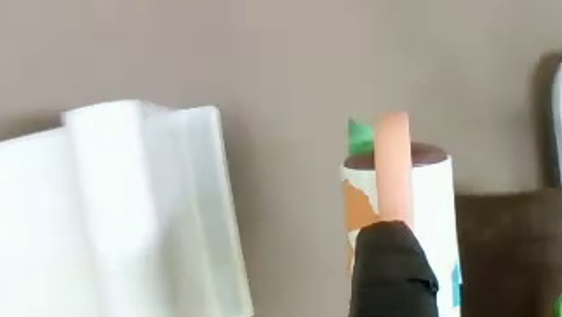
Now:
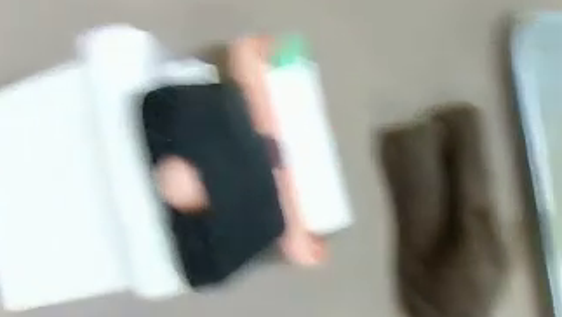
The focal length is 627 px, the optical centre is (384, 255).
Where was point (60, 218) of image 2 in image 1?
[42, 307]
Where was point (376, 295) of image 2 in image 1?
out of view
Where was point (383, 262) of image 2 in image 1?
out of view
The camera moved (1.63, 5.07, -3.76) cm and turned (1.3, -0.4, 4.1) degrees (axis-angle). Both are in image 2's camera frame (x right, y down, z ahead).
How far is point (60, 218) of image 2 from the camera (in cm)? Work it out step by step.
Same point in image 1: (42, 307)
Lens distortion: too large to triangulate
Estimated depth ≈ 25.6 cm
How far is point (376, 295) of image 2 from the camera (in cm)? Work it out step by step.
Same point in image 1: out of view, so can't triangulate
Estimated depth ≈ 44.2 cm
